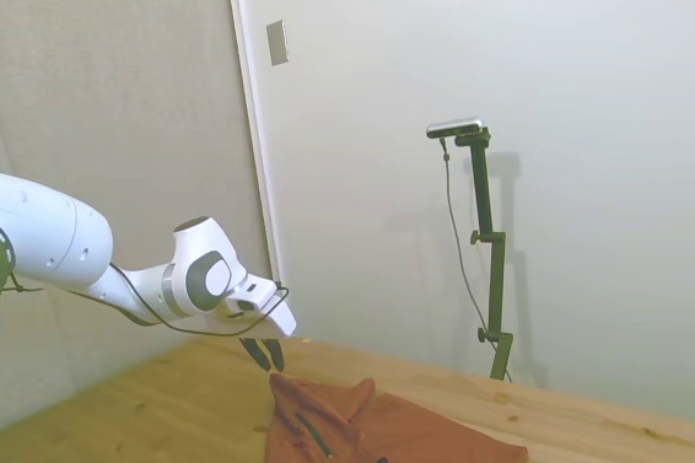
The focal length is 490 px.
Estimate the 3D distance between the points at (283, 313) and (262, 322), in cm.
4.6
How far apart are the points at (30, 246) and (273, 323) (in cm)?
44.0
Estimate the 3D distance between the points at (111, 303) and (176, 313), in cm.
10.2
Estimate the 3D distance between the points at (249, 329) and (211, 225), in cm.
21.6
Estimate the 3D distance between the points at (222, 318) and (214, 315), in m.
0.019
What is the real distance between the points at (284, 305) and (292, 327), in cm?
4.4
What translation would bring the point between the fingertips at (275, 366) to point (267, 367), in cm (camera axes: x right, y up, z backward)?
-1.7, -0.3, 0.0
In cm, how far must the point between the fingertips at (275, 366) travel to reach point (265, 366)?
2.0
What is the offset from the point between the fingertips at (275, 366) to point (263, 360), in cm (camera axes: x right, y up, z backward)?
-2.4, 1.4, 0.7
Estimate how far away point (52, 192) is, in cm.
55.8
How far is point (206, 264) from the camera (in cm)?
77.5
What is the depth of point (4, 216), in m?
0.501
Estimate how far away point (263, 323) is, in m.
0.890
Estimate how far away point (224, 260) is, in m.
0.814
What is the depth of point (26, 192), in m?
0.525
